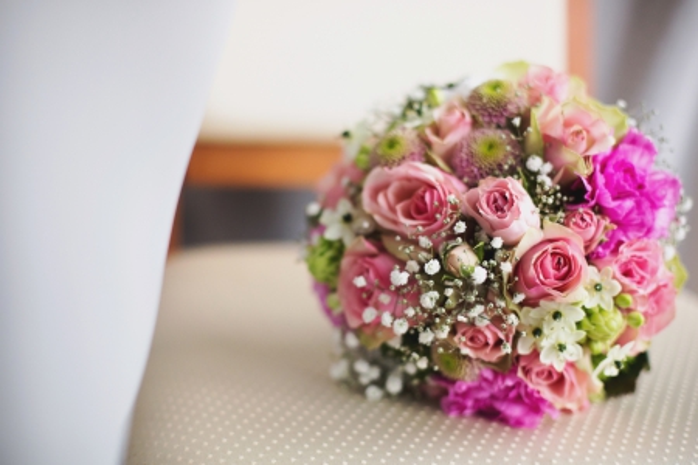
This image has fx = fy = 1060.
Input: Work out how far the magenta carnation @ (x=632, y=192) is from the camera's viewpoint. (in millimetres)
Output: 637 mm.
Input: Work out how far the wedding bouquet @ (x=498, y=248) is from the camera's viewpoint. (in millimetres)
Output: 620 mm.
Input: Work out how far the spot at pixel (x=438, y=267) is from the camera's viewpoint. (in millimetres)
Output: 615 mm.
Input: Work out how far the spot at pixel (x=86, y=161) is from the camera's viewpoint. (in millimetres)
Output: 530 mm.
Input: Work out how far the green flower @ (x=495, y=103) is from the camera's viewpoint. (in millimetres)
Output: 663 mm.
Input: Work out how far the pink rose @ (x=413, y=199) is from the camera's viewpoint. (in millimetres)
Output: 645 mm.
